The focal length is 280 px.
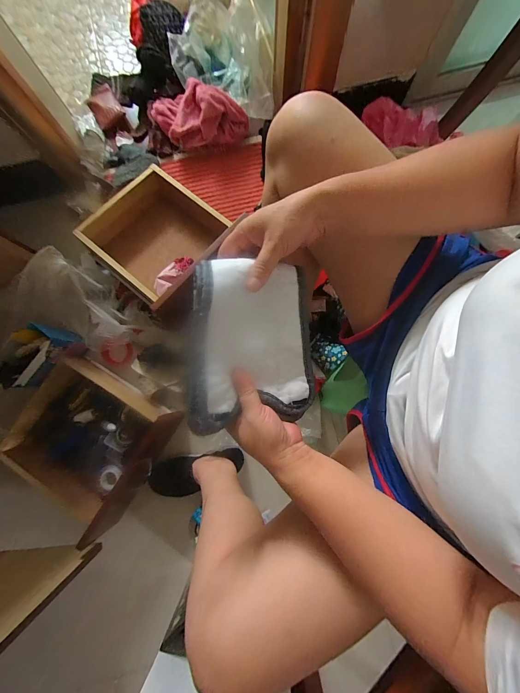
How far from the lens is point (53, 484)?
0.674m

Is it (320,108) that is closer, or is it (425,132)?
(320,108)

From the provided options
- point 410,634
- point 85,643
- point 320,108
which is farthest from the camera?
point 85,643

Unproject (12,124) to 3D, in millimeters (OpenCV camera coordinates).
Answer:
(-548, -492, 631)

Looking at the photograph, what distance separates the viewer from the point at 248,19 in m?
0.743

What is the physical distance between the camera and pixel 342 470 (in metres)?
0.309

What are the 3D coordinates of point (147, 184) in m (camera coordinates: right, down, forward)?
(-0.292, -0.418, 0.736)

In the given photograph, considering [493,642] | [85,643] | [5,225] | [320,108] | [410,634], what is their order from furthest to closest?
[5,225]
[85,643]
[320,108]
[410,634]
[493,642]

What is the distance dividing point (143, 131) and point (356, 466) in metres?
1.043

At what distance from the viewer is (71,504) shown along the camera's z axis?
2.183 feet

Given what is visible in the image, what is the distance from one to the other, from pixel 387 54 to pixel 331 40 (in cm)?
16.7

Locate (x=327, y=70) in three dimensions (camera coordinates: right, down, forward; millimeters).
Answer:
(161, -664, 683)

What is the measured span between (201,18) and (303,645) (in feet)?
4.472

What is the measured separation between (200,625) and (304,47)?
102.3cm

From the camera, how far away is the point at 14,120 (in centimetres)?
62.4

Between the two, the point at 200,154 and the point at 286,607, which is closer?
the point at 286,607

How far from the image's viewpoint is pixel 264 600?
0.296 meters

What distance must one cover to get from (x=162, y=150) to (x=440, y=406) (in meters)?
0.965

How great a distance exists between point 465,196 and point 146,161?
83.7 centimetres

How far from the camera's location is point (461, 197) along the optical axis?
10.96 inches

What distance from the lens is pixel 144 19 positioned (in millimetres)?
776

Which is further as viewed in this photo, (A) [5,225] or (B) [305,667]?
(A) [5,225]

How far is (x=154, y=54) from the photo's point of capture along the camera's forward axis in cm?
80.0
